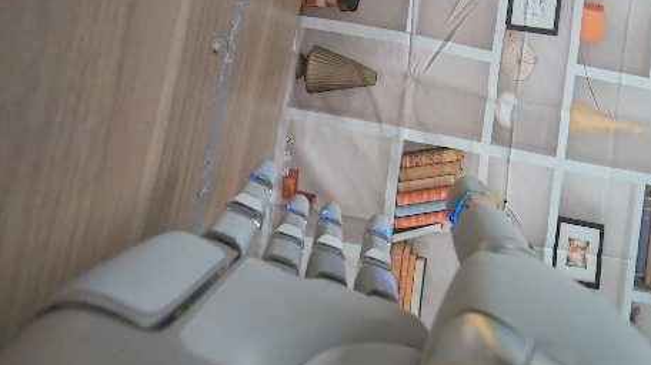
the point at x=79, y=124 distance to camera (meters) = 0.13
range offset the point at x=457, y=119 behind the point at x=66, y=73 (meters) = 0.42
the point at x=126, y=217 distance from viewpoint (meters) = 0.17
